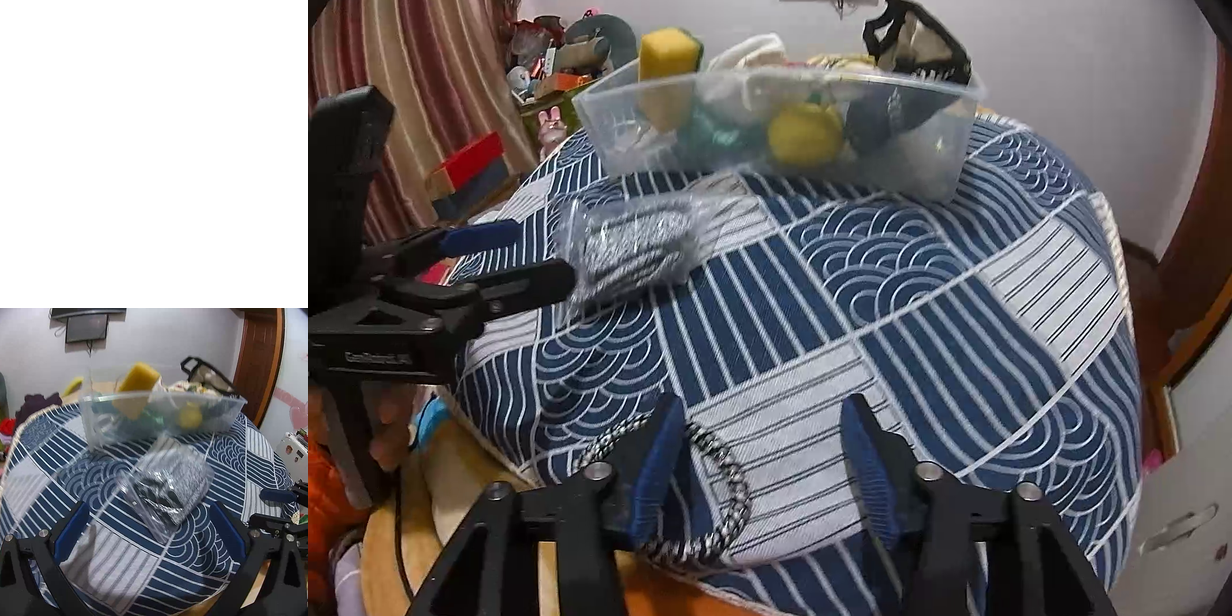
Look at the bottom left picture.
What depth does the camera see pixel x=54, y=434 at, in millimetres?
Measured from the camera, pixel x=54, y=434 is 190 millimetres away.
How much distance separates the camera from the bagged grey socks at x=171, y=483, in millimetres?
The depth of the bagged grey socks at x=171, y=483 is 137 millimetres.
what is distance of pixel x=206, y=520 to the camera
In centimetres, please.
In camera coordinates, pixel x=206, y=520 has a depth of 14.3 centimetres.
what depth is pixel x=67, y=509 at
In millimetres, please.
Pixel x=67, y=509 has a depth from the camera of 127 millimetres.
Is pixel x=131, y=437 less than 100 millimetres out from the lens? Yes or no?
No
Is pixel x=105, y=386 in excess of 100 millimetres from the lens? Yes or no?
Yes
